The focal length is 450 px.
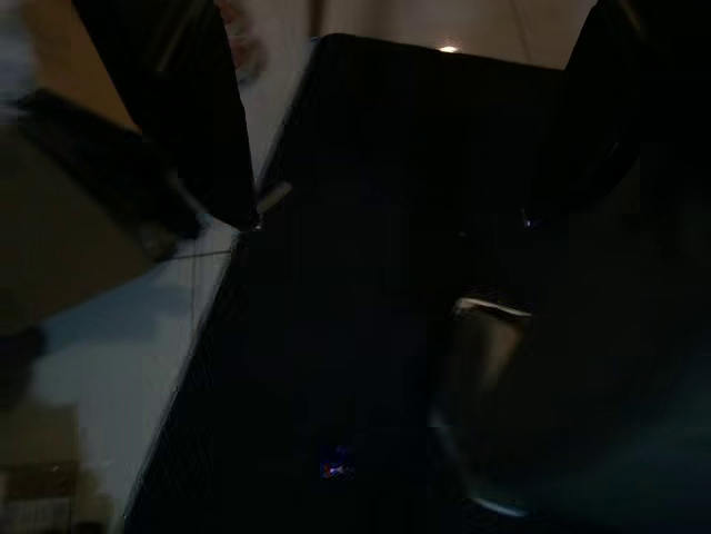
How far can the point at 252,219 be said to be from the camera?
117 mm
